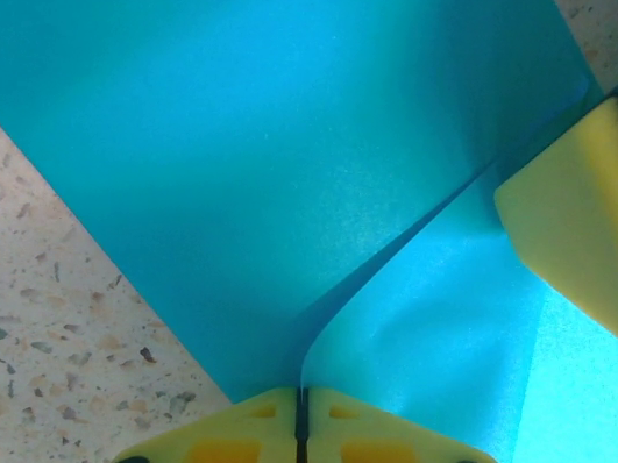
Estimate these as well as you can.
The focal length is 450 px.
In this image, the depth of the surface at (99,104) is roughly 8.1cm.
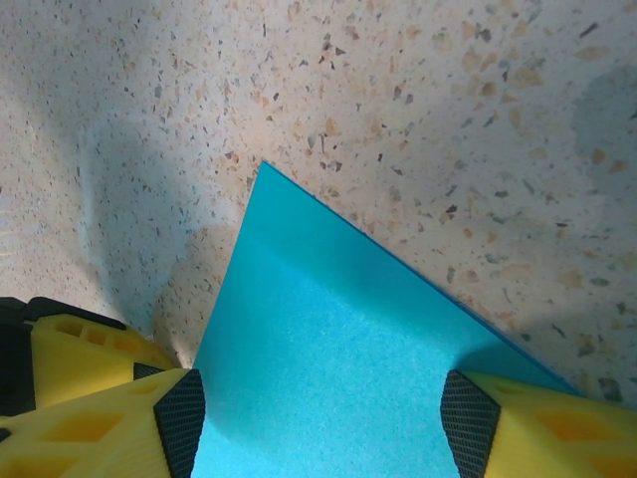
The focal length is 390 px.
In this image, the depth of the surface at (370,461) is roughly 11.1cm.
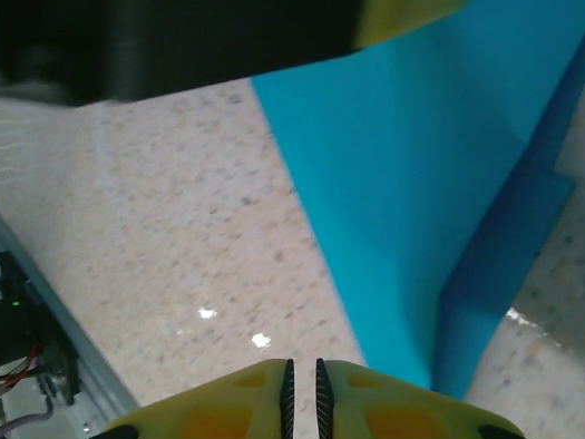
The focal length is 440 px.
In this image, the depth of the surface at (174,376) is roughly 24.5cm.
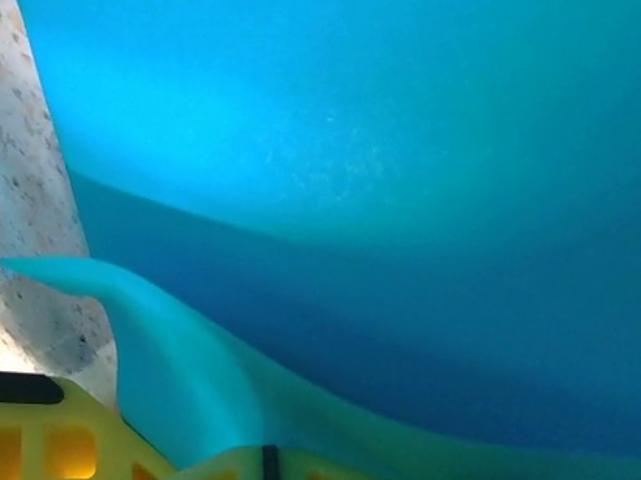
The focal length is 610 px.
In this image, the depth of the surface at (545,139) is roughly 4.7cm.
